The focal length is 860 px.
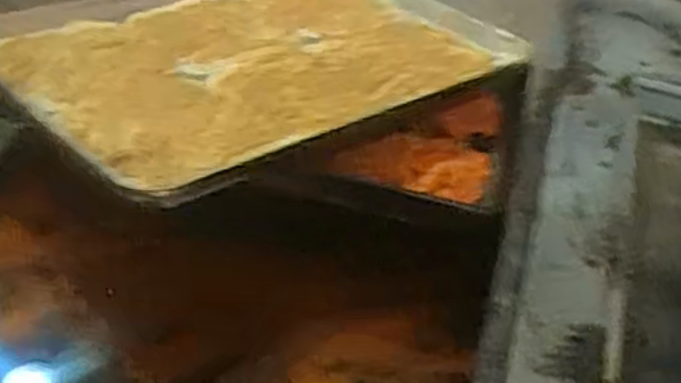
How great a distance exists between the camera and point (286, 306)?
0.903 m

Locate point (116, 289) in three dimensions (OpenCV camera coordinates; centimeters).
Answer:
(-23.2, 10.1, 87.9)

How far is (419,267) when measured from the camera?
2.856 feet

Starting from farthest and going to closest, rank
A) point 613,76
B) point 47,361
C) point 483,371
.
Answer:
point 613,76
point 47,361
point 483,371

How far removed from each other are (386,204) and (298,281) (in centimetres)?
13.3

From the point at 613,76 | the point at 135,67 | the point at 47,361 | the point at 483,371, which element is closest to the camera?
the point at 483,371

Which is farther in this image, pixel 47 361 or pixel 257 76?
pixel 257 76

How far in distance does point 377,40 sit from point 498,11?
37.1 centimetres

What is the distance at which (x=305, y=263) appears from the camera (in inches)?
35.71

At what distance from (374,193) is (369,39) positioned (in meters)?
0.323

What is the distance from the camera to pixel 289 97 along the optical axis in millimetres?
919

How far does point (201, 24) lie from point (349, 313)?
0.393m

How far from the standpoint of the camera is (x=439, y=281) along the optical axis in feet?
2.835

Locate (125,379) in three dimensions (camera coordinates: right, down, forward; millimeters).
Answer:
(-196, 172, 779)

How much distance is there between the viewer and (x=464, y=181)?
0.940 m

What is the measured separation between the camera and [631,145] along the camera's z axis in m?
0.776

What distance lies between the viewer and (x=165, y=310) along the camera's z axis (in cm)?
87.0

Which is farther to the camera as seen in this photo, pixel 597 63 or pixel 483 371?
pixel 597 63

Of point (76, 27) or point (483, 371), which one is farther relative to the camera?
point (76, 27)

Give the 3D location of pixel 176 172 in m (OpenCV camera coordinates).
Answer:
(-0.148, -0.017, 0.768)

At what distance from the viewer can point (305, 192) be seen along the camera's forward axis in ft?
2.873

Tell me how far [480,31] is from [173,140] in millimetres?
521

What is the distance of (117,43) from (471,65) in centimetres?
43.2
